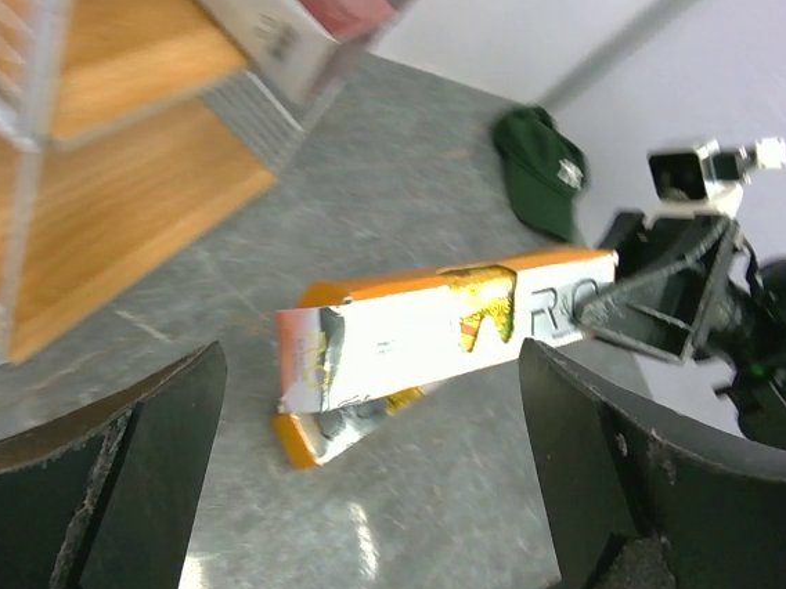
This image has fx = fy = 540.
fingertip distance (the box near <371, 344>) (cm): 9.2
